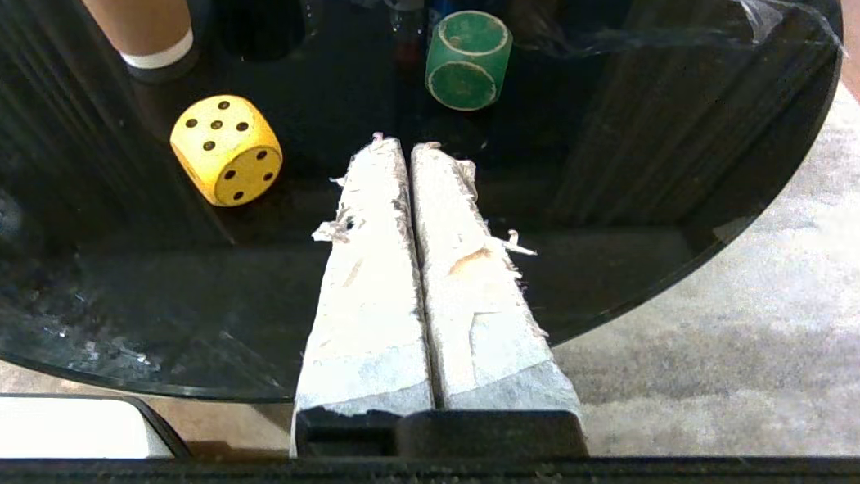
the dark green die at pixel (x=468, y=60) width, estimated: 5.1cm
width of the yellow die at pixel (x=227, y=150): 5.5cm
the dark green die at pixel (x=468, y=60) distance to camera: 33.1cm
